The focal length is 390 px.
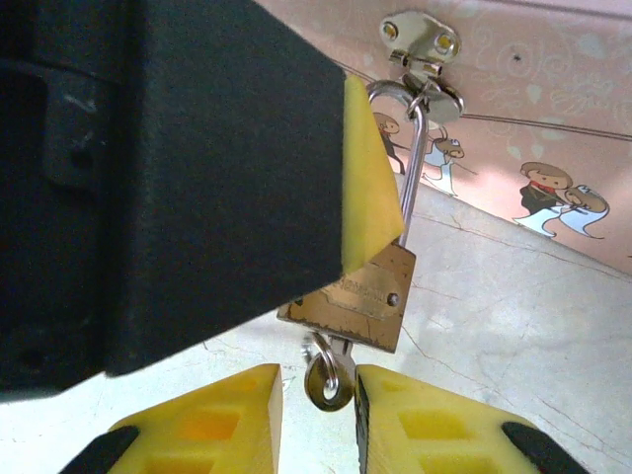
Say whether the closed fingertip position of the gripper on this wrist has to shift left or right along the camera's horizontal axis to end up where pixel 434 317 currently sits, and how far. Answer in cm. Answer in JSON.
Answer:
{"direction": "right", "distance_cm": 4.3}

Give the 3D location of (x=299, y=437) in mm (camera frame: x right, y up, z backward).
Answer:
(-4, -70, -135)

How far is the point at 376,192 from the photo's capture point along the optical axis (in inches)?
2.75

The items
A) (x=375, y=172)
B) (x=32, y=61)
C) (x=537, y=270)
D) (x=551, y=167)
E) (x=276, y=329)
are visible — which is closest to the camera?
(x=32, y=61)

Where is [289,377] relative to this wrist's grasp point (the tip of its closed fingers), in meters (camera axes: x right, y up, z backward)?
(-0.010, -0.017, -0.053)

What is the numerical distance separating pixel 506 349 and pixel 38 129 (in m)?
0.14

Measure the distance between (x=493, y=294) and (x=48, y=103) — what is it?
136 millimetres

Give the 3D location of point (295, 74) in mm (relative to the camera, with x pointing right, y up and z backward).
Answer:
(-2, 26, -60)

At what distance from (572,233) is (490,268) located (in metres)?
0.03

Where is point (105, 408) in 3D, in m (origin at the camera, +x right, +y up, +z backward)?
(-0.088, -0.073, -0.164)

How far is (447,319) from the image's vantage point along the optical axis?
0.14 meters

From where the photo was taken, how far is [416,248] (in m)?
0.15

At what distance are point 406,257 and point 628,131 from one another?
57mm

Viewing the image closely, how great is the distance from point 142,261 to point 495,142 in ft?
0.35

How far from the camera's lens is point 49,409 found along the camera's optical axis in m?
0.17

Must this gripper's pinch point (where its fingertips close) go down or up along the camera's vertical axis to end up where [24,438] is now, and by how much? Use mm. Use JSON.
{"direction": "down", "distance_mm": 54}

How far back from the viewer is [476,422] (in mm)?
64

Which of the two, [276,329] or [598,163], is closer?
[598,163]

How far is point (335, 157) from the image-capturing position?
6.3 cm

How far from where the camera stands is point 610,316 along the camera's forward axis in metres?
0.12

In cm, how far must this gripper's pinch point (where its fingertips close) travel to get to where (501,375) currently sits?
6.8

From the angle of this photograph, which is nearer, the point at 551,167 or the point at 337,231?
the point at 337,231

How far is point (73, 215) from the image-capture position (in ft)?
0.17

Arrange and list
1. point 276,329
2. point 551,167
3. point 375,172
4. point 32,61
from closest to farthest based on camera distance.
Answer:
point 32,61, point 375,172, point 551,167, point 276,329

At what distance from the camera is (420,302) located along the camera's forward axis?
143mm

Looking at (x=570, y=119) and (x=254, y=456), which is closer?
(x=254, y=456)

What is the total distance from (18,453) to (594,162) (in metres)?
0.24
